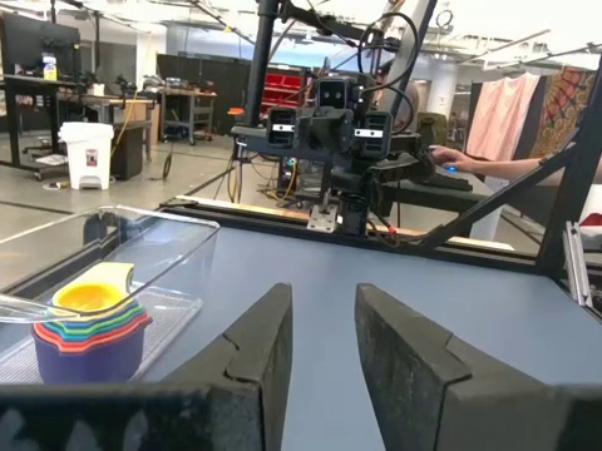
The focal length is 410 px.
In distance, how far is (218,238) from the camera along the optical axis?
740 mm

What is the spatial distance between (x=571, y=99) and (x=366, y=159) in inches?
201.57

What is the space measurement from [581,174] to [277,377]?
2.707 ft

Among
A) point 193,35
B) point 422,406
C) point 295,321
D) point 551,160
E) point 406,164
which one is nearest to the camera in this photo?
point 422,406

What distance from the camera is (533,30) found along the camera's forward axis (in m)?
4.662

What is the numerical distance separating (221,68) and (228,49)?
0.861 feet

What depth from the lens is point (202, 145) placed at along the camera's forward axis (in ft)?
19.138

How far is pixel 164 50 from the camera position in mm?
5380

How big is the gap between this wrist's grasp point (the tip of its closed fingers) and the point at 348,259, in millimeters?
623

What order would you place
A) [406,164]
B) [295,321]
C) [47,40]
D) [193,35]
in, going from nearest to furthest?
[295,321], [406,164], [47,40], [193,35]

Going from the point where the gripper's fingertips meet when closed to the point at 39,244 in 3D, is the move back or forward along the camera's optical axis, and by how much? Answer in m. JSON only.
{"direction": "forward", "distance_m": 0.299}

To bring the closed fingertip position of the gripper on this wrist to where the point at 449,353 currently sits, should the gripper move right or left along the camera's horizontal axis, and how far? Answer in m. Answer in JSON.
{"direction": "right", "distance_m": 0.018}

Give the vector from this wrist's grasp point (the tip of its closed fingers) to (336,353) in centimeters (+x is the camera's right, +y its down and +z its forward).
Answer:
(3.2, 12.0, 33.4)

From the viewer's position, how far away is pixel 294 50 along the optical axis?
15.950ft

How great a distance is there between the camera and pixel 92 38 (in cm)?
511.4

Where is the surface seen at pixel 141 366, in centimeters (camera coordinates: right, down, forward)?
(-15.0, 13.2, 37.4)

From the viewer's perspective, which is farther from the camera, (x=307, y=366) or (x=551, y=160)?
(x=551, y=160)

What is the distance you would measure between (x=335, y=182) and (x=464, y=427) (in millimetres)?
708

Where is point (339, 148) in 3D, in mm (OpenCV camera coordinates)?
(53, -110, 583)

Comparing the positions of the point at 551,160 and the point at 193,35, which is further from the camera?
the point at 193,35

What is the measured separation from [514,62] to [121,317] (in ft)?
18.515

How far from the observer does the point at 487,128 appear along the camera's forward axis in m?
5.251

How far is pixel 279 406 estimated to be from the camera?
0.078 m

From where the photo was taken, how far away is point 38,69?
4.191 meters

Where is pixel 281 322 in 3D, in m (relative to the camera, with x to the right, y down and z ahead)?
(-0.004, 0.019, 0.081)

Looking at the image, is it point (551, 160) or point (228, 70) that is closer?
point (551, 160)

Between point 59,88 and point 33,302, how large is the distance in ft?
16.270
